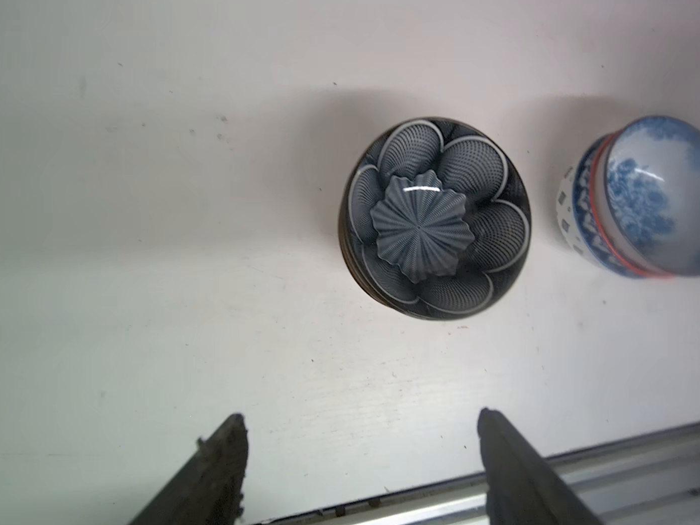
Prompt: Verify: width of the floral bowl at pixel (435,212) > 10 in?
A) No
B) Yes
Response: A

Prompt: So how far is the blue patterned bowl at pixel (673,193) from the floral bowl at pixel (435,212)?
A) 9.1 in
B) 17.8 in
Response: A

Prompt: Estimate how far from the lens the blue patterned bowl at pixel (673,193) is.
A) 7.7 in
B) 11.8 in
Response: B

Prompt: What's the distance to the floral bowl at pixel (435,212) from the camera position?
A) 9.6 in
B) 4.6 in
Response: A

